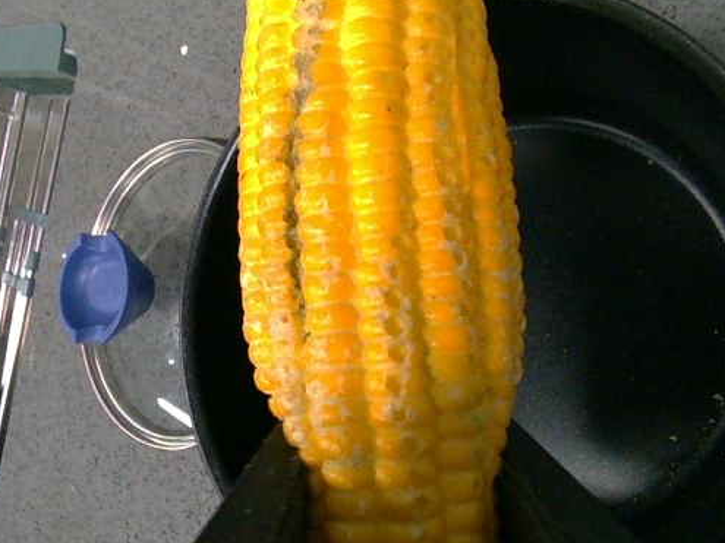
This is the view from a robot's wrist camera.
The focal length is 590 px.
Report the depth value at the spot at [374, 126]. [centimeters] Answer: 8.1 cm.
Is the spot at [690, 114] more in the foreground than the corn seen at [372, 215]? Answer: Nope.
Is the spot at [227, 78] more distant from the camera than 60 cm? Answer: Nope.
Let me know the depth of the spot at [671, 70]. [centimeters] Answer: 13.4 cm.
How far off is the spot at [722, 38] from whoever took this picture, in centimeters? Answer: 19.2 cm.
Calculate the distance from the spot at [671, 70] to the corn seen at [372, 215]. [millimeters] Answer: 95 mm.
